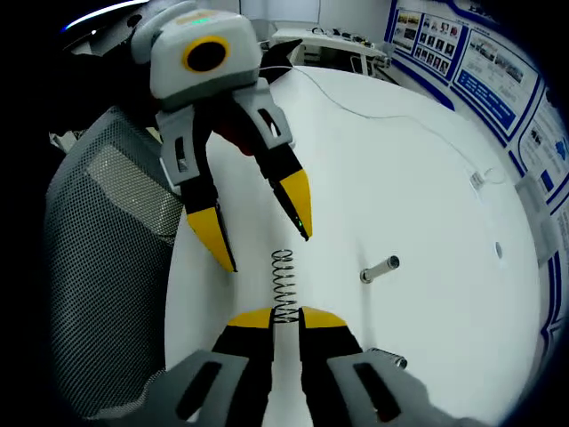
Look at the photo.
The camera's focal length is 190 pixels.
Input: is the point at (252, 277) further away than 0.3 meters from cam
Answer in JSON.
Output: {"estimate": false}
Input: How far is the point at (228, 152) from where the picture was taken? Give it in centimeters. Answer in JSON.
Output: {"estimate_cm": 26.8}
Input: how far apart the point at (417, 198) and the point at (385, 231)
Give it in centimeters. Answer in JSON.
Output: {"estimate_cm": 9.7}
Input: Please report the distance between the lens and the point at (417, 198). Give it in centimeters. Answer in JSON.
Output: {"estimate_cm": 24.2}
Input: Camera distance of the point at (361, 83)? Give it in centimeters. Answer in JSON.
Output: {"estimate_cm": 46.1}
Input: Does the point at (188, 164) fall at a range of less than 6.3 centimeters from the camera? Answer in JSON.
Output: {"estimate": false}
